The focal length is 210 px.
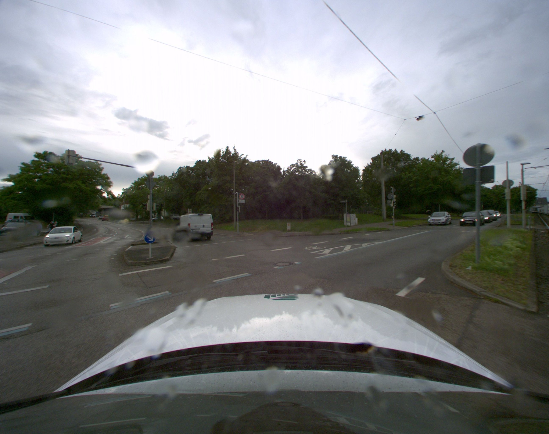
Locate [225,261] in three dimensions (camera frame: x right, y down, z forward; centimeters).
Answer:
(-194, 166, 757)

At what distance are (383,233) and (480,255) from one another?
11.1m

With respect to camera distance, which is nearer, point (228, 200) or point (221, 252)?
point (221, 252)

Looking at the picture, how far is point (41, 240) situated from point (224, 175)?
2318 centimetres

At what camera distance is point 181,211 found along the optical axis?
5387cm

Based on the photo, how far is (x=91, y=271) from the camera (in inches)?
275

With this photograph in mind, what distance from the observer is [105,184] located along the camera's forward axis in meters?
41.1

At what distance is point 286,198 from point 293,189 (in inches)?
62.7

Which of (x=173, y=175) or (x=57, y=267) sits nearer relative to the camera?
(x=57, y=267)

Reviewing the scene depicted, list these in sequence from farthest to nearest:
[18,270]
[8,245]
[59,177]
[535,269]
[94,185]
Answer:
[94,185]
[59,177]
[8,245]
[18,270]
[535,269]

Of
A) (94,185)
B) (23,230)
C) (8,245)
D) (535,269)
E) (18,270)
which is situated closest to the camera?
(535,269)

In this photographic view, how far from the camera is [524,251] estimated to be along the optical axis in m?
7.01

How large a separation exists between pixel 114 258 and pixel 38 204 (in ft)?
129

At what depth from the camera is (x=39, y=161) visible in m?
34.8

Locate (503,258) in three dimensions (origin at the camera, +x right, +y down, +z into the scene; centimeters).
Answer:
(637, 118, 581)

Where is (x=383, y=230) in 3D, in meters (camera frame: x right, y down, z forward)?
(9.93, 1.33, 19.38)

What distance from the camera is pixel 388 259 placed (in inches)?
266

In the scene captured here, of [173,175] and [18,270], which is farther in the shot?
[173,175]

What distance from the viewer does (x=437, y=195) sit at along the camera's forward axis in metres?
35.4

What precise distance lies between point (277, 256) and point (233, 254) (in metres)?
2.34

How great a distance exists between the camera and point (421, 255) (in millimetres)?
7328

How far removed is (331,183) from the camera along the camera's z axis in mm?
27025

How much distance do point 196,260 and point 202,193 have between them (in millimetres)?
28438
